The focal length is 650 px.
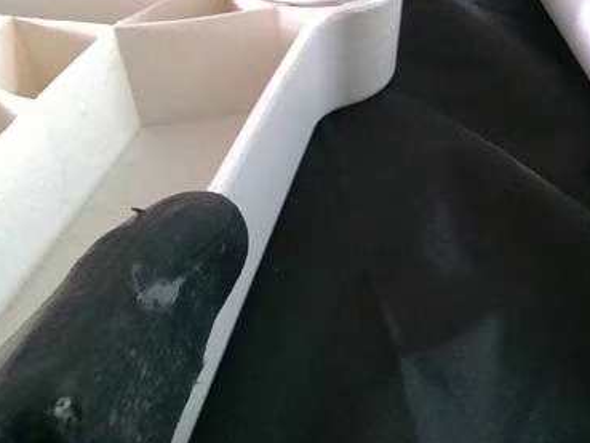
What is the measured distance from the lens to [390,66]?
210 mm

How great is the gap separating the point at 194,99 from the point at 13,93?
0.050 m

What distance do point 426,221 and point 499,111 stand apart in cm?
6.0

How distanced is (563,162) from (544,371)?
0.248ft

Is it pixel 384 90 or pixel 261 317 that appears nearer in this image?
pixel 261 317

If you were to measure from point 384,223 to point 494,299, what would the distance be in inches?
1.46

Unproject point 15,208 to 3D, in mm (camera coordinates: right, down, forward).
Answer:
(-63, -3, 155)

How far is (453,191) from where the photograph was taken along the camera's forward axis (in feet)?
0.567

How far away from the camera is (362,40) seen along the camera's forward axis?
0.191 m

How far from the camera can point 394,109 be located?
0.662ft

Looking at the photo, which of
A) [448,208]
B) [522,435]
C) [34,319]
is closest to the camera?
[34,319]

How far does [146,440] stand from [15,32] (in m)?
0.153

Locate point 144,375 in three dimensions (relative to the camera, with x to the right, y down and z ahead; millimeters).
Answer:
(-15, 16, 71)

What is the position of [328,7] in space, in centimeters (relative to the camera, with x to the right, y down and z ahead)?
(1.0, -6.3, 18.4)

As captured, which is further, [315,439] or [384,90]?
[384,90]

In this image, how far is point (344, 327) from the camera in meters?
0.145

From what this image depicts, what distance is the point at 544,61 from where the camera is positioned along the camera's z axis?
216mm

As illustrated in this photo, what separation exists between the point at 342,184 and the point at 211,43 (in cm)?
5.7

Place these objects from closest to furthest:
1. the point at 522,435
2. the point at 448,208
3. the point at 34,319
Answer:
the point at 34,319 → the point at 522,435 → the point at 448,208

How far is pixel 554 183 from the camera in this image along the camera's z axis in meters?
0.171

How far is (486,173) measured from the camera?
174 millimetres

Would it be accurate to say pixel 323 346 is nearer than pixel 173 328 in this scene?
No

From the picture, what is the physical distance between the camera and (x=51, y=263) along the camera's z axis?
16.6 cm
